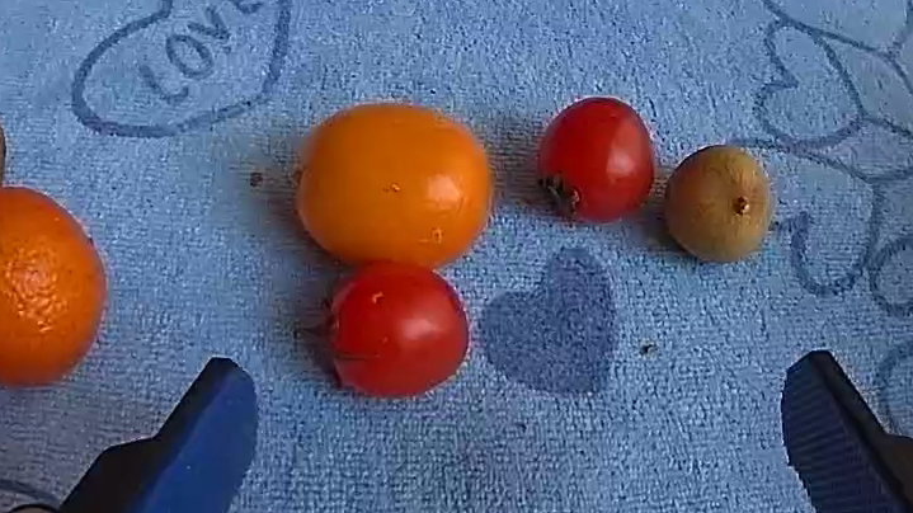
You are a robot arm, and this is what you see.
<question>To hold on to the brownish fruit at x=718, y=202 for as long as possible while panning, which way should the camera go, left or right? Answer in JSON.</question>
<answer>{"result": "right"}</answer>
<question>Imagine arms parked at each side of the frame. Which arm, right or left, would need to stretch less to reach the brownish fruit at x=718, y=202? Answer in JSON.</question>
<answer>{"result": "right"}</answer>
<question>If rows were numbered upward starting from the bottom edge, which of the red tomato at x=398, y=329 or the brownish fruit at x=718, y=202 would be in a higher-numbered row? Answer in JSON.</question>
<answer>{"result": "the brownish fruit"}</answer>
